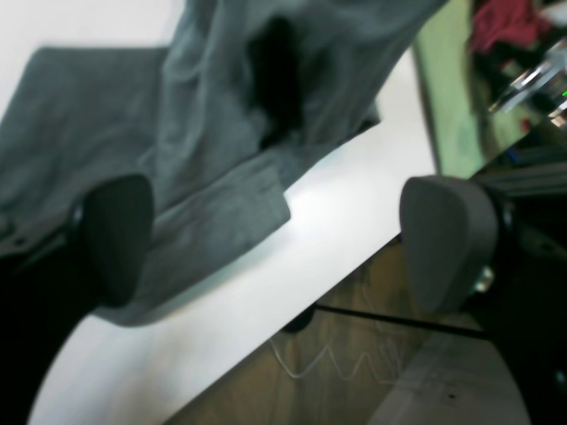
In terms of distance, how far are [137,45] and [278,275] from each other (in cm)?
16.7

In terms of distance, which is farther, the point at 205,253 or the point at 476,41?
the point at 476,41

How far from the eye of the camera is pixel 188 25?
0.19m

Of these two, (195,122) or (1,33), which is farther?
(195,122)

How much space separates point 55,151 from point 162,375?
0.422ft

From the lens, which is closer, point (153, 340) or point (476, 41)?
point (153, 340)

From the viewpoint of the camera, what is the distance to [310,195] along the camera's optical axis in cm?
25.4

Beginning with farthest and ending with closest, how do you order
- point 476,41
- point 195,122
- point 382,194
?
point 476,41, point 382,194, point 195,122

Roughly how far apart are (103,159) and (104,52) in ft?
0.18

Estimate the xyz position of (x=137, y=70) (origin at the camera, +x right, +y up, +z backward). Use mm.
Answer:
(-81, 79, -178)

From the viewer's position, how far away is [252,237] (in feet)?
0.67

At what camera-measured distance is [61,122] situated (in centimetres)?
15.4

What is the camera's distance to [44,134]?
0.15 meters

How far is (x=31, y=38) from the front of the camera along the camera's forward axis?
5.78 inches

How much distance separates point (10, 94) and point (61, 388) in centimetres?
13.6

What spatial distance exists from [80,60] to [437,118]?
14.33 inches

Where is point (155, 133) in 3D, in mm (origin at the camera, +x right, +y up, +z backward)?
(-74, 46, -184)

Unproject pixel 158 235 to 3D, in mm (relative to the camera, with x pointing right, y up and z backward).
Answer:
(-68, -13, -174)

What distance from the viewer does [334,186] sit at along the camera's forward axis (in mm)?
272

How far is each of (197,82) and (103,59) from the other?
1.99 inches

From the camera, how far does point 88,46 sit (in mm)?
163

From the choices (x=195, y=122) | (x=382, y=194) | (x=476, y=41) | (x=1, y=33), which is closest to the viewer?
(x=1, y=33)

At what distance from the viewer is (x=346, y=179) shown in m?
0.28
